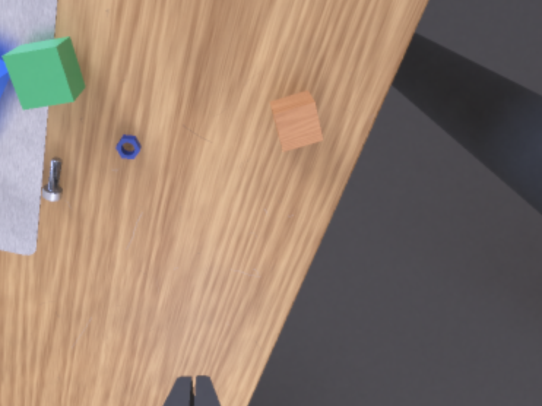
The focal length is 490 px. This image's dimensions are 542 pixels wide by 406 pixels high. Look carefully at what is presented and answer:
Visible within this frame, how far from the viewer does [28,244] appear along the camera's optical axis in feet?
1.31

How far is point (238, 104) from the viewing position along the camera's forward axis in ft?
1.19

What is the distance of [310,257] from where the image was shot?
17.15 inches

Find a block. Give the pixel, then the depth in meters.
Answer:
(297, 120), 0.343 meters

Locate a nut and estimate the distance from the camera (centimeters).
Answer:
(123, 151), 36.4 centimeters

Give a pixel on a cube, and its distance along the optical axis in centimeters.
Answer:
(44,73), 30.2 centimeters

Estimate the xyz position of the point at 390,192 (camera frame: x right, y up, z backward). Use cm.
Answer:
(29.8, 2.6, -126.6)

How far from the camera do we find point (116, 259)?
0.42 meters

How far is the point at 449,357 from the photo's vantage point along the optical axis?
1.58m

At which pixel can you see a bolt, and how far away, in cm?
(53, 183), 36.4 cm

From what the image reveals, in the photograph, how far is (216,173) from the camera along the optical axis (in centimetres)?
38.7

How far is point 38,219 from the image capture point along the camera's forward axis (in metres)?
0.39

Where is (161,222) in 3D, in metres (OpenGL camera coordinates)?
(-0.093, -0.017, -0.403)

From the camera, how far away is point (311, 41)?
13.68 inches

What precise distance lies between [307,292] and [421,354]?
0.46 metres

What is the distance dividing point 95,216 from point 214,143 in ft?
0.39
